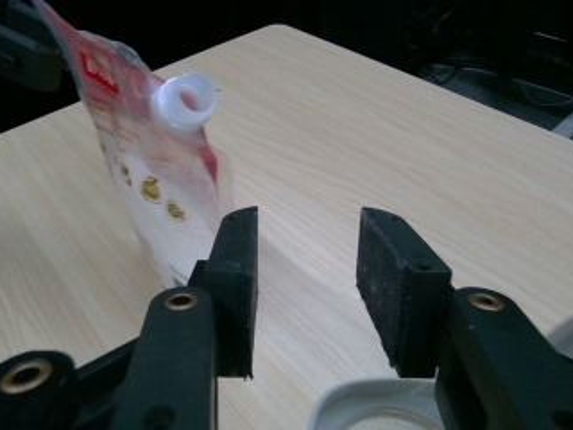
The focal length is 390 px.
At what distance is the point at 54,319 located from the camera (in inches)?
11.48

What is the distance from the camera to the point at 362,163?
0.412m

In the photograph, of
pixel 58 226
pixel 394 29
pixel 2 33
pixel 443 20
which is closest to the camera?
pixel 2 33

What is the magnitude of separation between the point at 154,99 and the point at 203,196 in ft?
0.184

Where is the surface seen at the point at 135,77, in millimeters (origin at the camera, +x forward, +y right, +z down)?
(161, -64, -58)

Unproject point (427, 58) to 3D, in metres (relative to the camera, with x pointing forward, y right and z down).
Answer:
(1.684, 0.604, -0.674)

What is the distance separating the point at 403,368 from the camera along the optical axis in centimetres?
7.7

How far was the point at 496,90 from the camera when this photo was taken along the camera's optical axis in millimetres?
1647

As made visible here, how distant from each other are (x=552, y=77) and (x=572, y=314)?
1.781 meters

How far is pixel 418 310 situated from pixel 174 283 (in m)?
0.205

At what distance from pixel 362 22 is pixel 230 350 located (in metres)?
1.627

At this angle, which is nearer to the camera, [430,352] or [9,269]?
[430,352]

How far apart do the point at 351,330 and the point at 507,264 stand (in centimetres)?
14.8

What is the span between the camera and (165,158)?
7.48 inches

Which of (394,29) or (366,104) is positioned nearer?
(366,104)

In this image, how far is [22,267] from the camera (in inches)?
12.73

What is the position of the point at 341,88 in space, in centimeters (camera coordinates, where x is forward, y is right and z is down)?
(51.4, 7.2, -16.6)

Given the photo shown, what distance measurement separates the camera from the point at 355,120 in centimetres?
46.5

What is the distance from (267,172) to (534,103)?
1609 millimetres

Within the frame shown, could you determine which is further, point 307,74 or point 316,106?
point 307,74

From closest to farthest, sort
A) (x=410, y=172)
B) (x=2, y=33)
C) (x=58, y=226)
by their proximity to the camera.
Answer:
(x=2, y=33) → (x=58, y=226) → (x=410, y=172)

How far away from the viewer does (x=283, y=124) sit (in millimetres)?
460

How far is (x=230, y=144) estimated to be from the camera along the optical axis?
43.6cm
